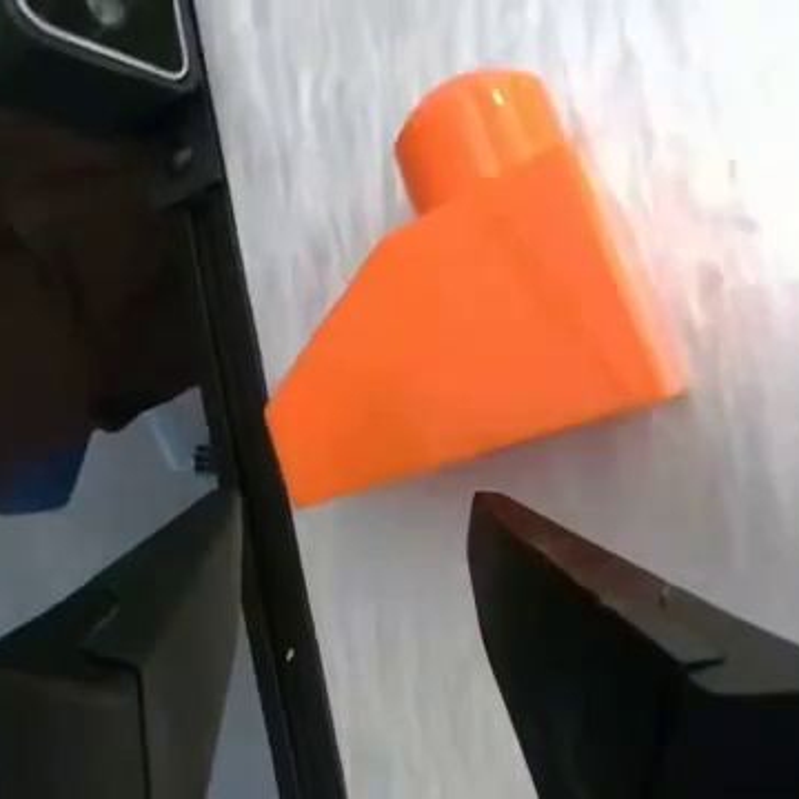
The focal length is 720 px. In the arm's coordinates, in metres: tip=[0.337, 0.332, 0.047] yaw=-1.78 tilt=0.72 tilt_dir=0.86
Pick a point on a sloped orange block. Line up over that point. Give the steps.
Sloped orange block: at (489, 334)
Spot straight below the gripper: (469, 489)
Offset right in the picture ≈ 0.017 m
Offset up in the picture ≈ 0.028 m
Picture right, in the arm's axes = (cos(yaw), sin(yaw)) = (cos(-1.78), sin(-1.78)) = (-0.208, -0.978)
Picture up, in the arm's axes = (-sin(yaw), cos(yaw)) = (0.978, -0.208)
Move = offset right · picture right + offset up · picture up = 0.017 · (-0.208, -0.978) + 0.028 · (0.978, -0.208) = (0.024, -0.022) m
New position = tip + move = (0.337, 0.332) + (0.024, -0.022) = (0.361, 0.310) m
Distance to move = √(0.024² + (-0.022)²) = 0.033 m
Lined up before moving (within 0.02 m)? 0.033 ≥ 0.02, so no
